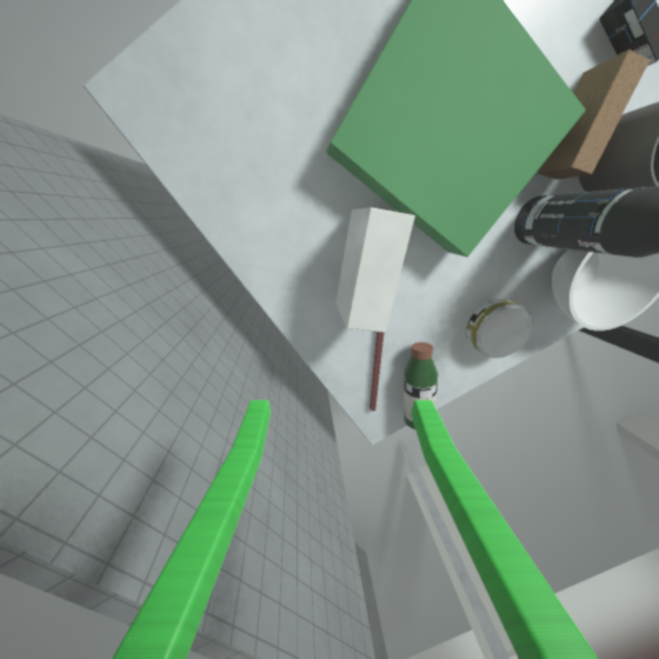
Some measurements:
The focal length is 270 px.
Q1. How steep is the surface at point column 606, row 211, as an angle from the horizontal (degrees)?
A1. 90 degrees

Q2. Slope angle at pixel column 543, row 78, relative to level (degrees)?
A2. 0 degrees

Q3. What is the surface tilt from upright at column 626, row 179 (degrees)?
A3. 1 degree

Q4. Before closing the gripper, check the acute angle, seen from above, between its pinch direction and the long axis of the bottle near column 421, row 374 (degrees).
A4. 84 degrees

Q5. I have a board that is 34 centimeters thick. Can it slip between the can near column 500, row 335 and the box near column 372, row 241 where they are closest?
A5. no

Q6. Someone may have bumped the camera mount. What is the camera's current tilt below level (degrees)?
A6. 66 degrees

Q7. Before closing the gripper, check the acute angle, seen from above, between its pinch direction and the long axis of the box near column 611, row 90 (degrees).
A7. 77 degrees

